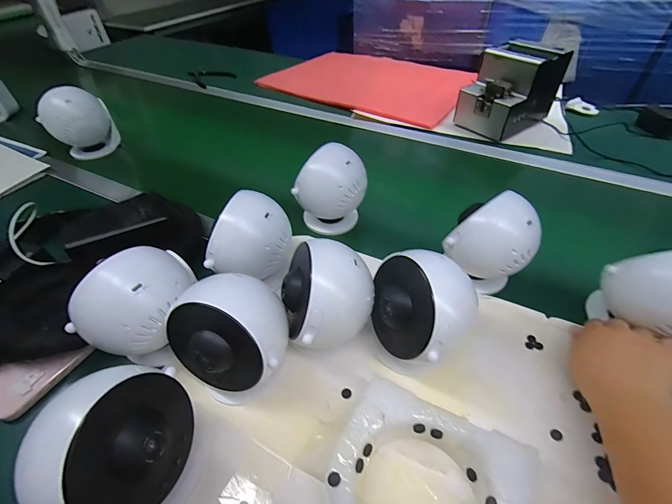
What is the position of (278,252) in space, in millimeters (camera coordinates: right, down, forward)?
(-66, 0, 379)

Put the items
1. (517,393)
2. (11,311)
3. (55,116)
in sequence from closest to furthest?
(517,393) < (11,311) < (55,116)

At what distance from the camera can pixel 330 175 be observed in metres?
0.441

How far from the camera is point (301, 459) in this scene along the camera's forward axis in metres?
0.301

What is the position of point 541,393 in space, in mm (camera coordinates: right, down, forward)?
(211, 145, 339)

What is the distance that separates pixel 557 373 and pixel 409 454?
7.27 inches

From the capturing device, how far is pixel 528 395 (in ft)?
1.113

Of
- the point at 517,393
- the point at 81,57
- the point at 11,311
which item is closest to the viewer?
the point at 517,393

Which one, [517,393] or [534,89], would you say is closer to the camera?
[517,393]

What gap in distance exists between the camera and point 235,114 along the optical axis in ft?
5.331

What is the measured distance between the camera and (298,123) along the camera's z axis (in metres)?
1.691

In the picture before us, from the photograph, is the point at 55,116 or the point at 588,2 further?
the point at 588,2

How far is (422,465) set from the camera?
0.295m

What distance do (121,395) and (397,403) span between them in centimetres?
21.8

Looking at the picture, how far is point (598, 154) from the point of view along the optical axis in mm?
664

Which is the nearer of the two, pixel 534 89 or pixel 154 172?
pixel 534 89

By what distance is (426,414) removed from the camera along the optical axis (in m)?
0.289

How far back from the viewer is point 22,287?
398 millimetres

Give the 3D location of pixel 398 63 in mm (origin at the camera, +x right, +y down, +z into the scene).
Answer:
(209, -626, 1098)

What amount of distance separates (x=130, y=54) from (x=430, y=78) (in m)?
1.134

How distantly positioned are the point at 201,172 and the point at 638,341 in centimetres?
185.3

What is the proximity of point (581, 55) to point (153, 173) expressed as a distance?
175.2 centimetres

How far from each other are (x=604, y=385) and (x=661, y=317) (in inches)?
3.41
